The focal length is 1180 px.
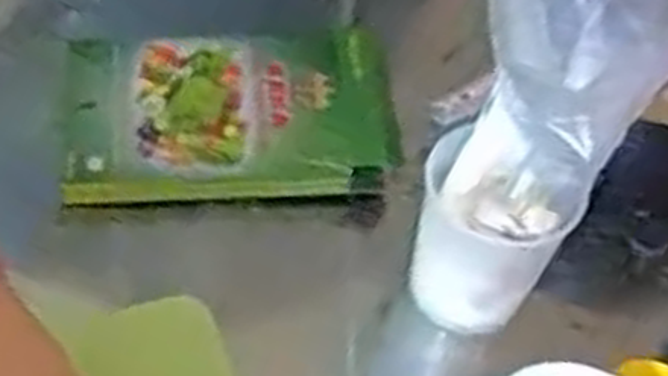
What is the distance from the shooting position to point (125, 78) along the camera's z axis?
719 mm

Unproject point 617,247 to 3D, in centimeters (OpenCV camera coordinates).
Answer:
(16.3, 3.6, 73.0)

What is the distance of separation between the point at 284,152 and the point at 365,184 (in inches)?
2.00

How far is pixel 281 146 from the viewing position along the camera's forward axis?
704 mm

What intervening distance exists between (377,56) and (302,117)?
0.072 m

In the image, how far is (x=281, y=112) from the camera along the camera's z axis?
0.718 meters

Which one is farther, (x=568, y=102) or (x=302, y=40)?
(x=302, y=40)

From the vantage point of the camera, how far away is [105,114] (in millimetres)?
712

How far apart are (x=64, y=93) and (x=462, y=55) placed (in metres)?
0.253

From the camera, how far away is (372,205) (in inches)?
28.08

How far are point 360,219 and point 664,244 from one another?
6.78 inches

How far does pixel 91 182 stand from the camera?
2.249ft

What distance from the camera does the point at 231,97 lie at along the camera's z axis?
71.9 centimetres

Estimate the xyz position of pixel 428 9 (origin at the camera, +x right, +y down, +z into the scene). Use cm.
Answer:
(6.1, -11.7, 81.2)

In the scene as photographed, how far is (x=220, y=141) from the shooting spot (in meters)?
0.702

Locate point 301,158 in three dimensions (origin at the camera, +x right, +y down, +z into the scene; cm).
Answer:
(-2.0, -1.7, 70.1)

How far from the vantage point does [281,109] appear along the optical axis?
71.9 cm

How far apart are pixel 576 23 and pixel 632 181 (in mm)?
127

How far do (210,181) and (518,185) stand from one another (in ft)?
0.655
